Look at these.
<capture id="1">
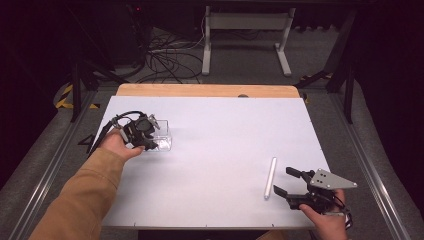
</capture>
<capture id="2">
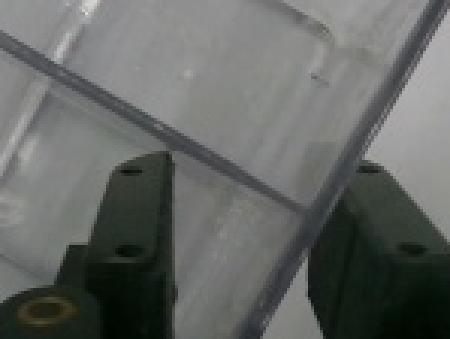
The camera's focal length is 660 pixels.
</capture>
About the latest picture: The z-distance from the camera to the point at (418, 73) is 155 mm.
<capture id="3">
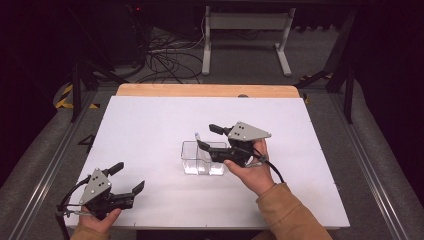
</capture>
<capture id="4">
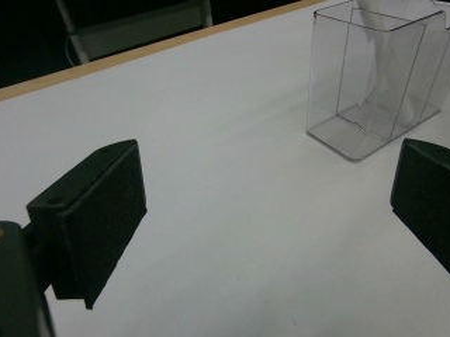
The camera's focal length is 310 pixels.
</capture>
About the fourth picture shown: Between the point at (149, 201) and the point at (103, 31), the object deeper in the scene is the point at (103, 31).
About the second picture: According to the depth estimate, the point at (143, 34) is 161 mm from the camera.
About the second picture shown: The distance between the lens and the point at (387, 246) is 84 mm.
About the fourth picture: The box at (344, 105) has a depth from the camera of 222 mm.
